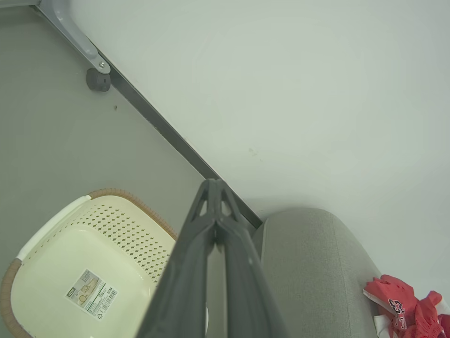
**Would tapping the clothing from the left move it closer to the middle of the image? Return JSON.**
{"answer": "no"}

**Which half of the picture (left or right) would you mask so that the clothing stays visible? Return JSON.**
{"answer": "left"}

